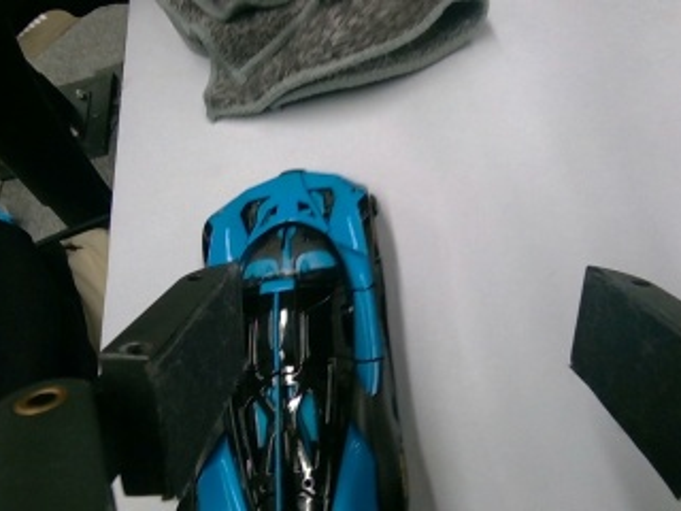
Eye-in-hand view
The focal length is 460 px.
> Depth reading at the spot at pixel (x=569, y=56)? No need to be exact.
From the lens, the spot at pixel (x=569, y=56) is about 8 in away.
> What distance separates the spot at pixel (x=18, y=273) from the camera? No need to be exact.
In this image, the depth of the spot at pixel (x=18, y=273) is roughly 11 in.
> Straight-line distance, the spot at pixel (x=596, y=262) to the spot at pixel (x=292, y=390)? No need to be exact.
As the crow flies, the spot at pixel (x=596, y=262) to the spot at pixel (x=292, y=390) is 5 in.
> What distance separates the spot at pixel (x=292, y=390) from the camera? No need to be exact.
Looking through the camera, the spot at pixel (x=292, y=390) is about 6 in away.
> Less than 20 in from the camera: is that where the spot at pixel (x=109, y=84) is? Reply YES or NO.
NO
> The spot at pixel (x=435, y=218) vs the spot at pixel (x=35, y=358): is the first one farther from the camera? Reply YES or NO.
NO
> Please determine how far apart the spot at pixel (x=18, y=273) and the spot at pixel (x=569, y=56) are. No need to be exact.
Taking depth into account, the spot at pixel (x=18, y=273) and the spot at pixel (x=569, y=56) are 13 in apart.
